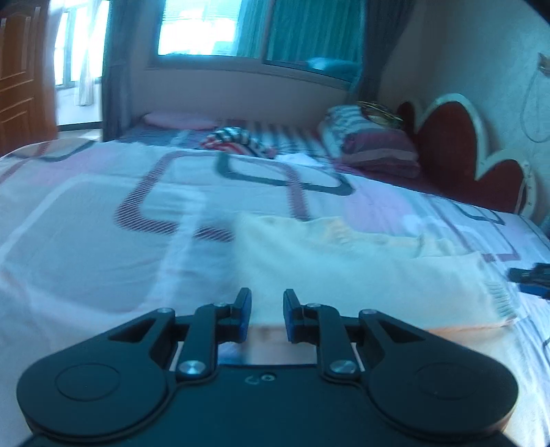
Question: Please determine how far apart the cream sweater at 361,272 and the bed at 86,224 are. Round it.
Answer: about 33 cm

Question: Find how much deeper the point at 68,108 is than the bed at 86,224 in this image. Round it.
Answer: about 228 cm

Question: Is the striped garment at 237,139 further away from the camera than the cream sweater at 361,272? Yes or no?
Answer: yes

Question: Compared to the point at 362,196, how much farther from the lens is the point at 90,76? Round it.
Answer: about 199 cm

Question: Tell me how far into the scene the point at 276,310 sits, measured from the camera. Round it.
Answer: about 21 cm

